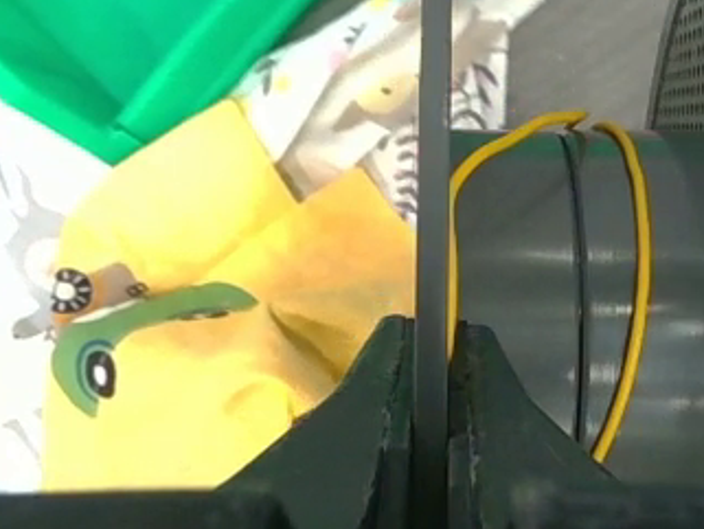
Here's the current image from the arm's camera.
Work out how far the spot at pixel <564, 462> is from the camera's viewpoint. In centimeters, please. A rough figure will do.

About 9 centimeters from the camera.

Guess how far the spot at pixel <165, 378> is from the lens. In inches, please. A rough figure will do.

That's 13 inches.

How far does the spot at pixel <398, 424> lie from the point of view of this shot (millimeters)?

About 99 millimeters from the camera.

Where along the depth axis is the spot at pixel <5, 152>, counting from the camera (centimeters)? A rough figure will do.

Looks like 39 centimeters.

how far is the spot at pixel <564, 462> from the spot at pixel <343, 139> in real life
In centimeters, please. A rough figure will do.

About 30 centimeters.

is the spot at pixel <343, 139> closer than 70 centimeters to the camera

Yep.

